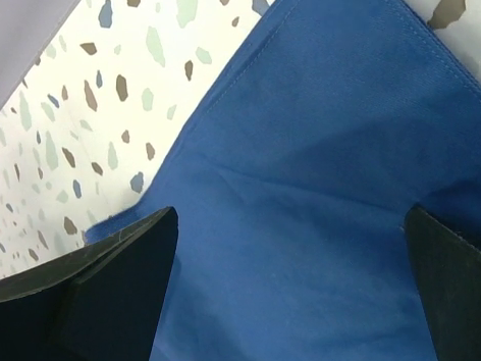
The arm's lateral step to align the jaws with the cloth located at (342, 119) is 2 cm right.
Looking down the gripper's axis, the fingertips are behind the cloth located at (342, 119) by 3 cm.
